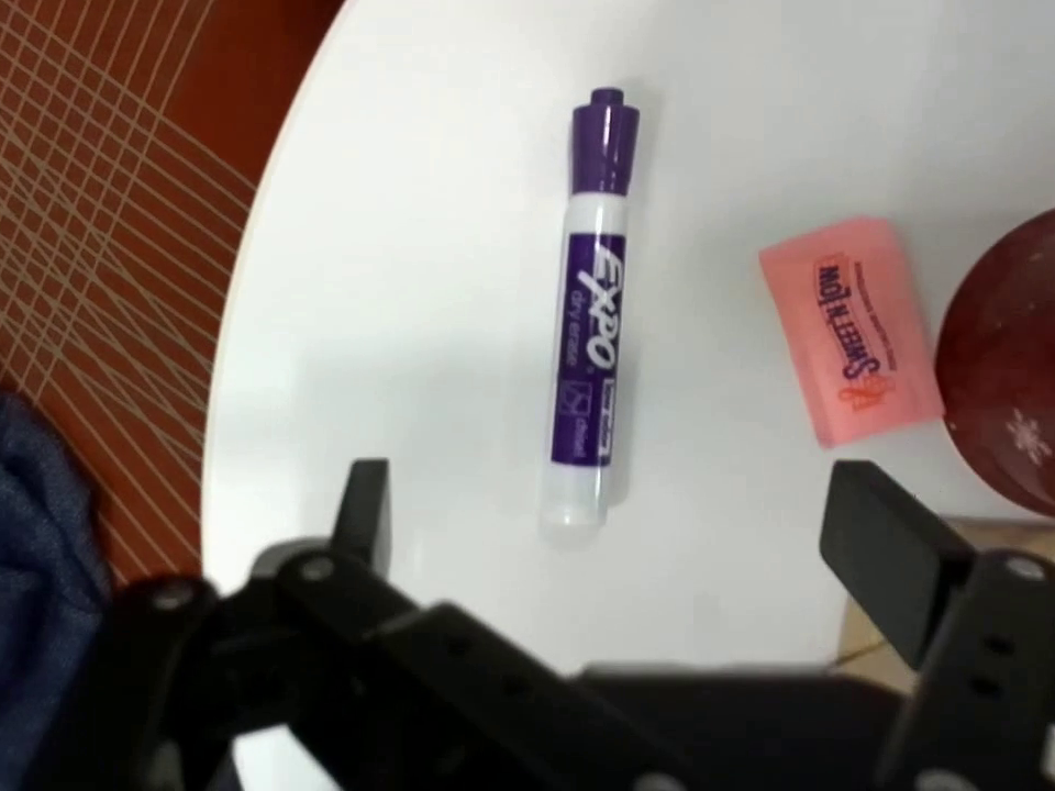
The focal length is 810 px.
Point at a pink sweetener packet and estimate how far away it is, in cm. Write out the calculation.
Location: (854, 331)
Opposite edges: (822, 227), (888, 432)
Apparent span = √((888 - 822)² + (432 - 227)²) = 215 px
True span ≈ 6.0 cm
Depth = focal length × true span / apparent span = 810 × 6.0 / 215 = 22.6 cm
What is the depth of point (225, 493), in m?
0.243
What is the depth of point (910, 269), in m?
0.225
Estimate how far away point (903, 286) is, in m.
0.219
